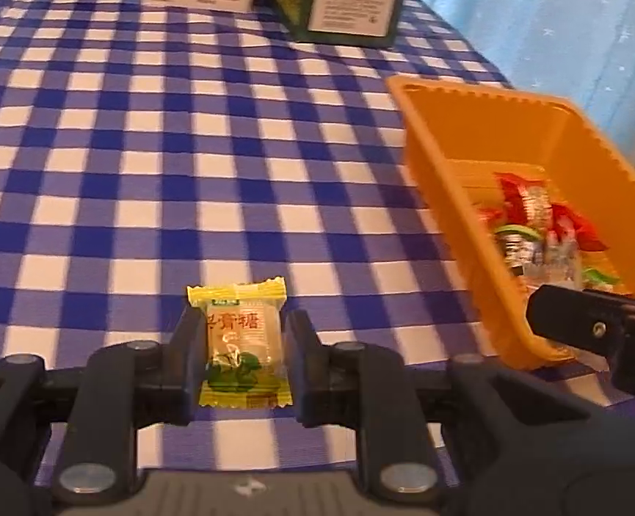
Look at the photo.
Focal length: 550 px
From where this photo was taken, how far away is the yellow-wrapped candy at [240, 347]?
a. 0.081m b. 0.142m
b
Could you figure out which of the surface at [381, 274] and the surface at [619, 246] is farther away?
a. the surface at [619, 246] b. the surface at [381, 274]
a
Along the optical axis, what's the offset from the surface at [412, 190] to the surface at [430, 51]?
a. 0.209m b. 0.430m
a
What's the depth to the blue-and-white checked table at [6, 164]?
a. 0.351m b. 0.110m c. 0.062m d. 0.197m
a
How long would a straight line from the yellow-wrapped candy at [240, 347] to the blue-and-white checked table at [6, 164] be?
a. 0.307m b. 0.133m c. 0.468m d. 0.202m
a
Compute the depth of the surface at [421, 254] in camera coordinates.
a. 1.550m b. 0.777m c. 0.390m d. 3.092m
c
